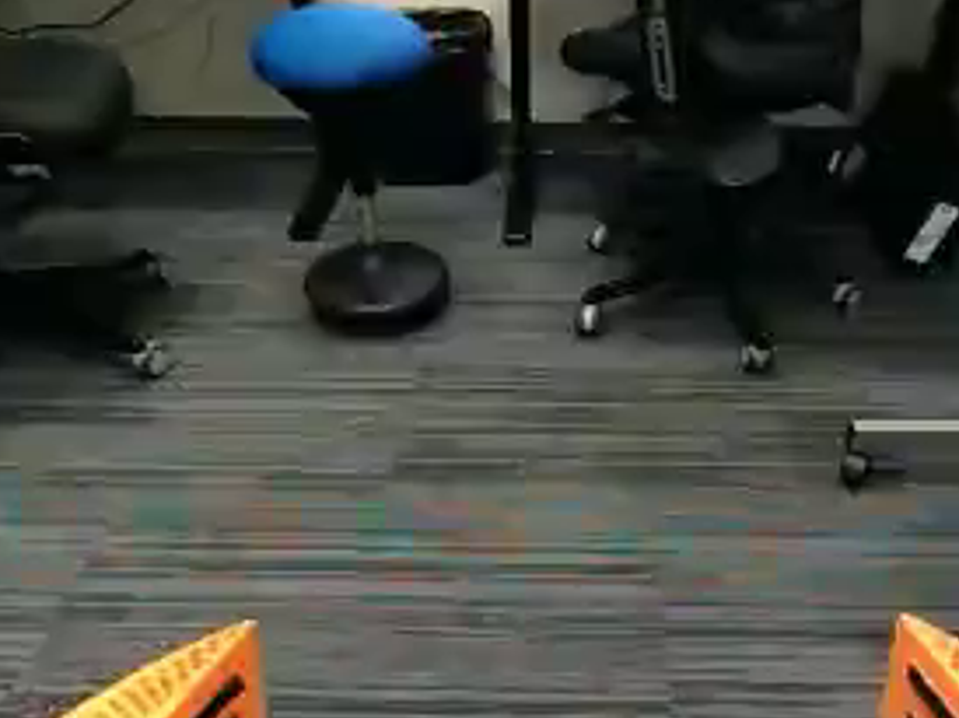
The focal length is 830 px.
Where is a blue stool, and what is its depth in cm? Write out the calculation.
Position in the image: (341, 64)
Endpoints: (341, 3), (362, 332)
Size in pixels = √((362 - 341)² + (332 - 3)²) = 330 px
Actual size ≈ 60.6 cm
Depth = focal length · actual size / size in pixels = 830 · 60.6 / 330 = 152.4 cm
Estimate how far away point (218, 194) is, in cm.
233.0
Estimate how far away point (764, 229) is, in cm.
216.9
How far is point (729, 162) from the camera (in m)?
1.631
